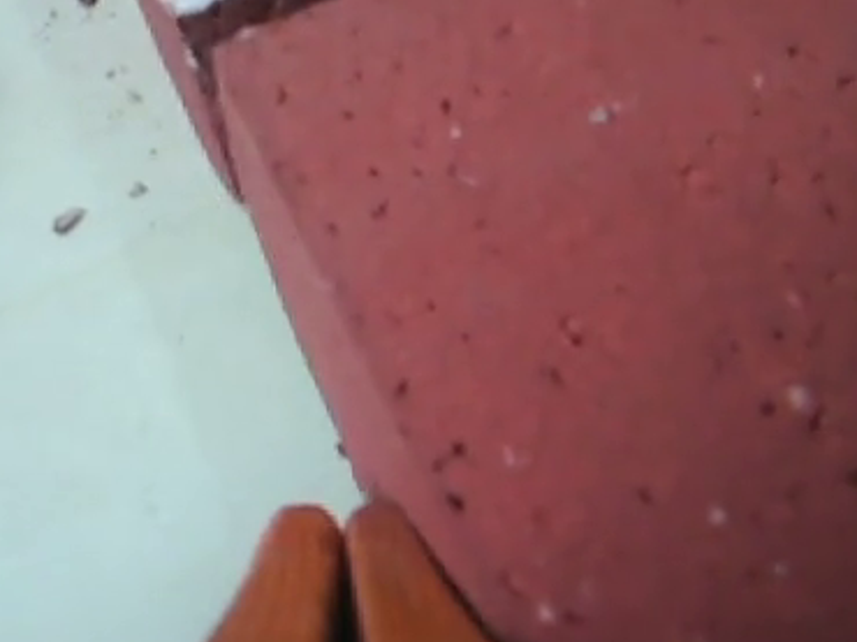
the flat brick near column 682, row 321 depth - 103 millimetres
EE vertical move in image to aim at the flat brick near column 682, row 321 - up
L/R offset to the flat brick near column 682, row 321 - right 30 millimetres
